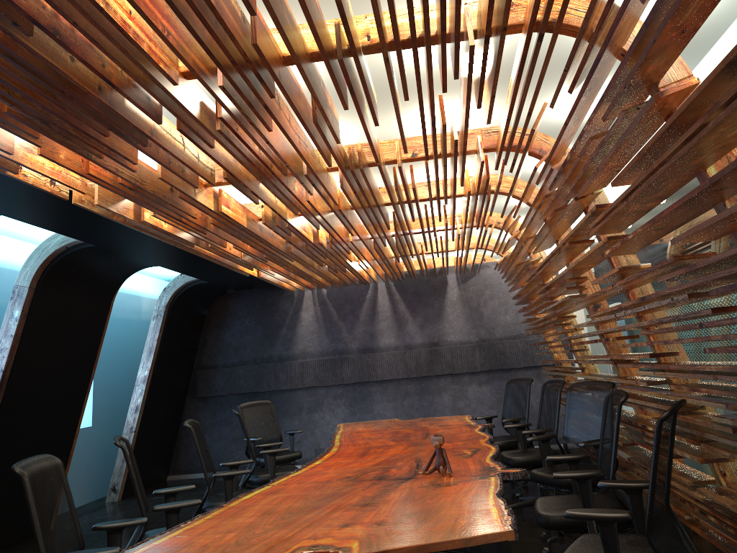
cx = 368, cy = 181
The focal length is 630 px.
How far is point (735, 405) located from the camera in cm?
308

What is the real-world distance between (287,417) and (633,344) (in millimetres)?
7750

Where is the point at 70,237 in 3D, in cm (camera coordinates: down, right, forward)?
(60, -317, 672)

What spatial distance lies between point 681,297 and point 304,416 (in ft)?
28.3

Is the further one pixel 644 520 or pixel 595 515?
pixel 644 520

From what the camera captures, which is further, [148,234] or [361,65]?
[148,234]

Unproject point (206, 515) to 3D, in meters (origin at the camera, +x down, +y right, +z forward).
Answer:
(1.84, -0.90, 3.49)

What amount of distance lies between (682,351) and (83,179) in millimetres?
4444

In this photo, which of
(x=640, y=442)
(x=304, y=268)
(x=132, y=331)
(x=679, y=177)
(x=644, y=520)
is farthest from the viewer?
(x=132, y=331)

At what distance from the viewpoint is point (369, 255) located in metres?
8.95

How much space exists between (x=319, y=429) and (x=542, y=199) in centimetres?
707

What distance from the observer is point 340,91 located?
331 centimetres

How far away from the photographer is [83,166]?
4.21m

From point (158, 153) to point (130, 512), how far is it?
6297 mm

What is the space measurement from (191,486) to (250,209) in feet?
9.05

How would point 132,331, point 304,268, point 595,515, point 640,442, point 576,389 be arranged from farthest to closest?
1. point 132,331
2. point 304,268
3. point 576,389
4. point 640,442
5. point 595,515

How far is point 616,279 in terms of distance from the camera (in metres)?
4.54

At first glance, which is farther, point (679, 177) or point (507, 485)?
point (507, 485)

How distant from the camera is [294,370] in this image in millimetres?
10891

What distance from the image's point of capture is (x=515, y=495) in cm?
708

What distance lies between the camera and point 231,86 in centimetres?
326

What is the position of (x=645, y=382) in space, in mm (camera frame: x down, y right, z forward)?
(1397, 1924, 4389)

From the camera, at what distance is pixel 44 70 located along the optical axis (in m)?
2.82
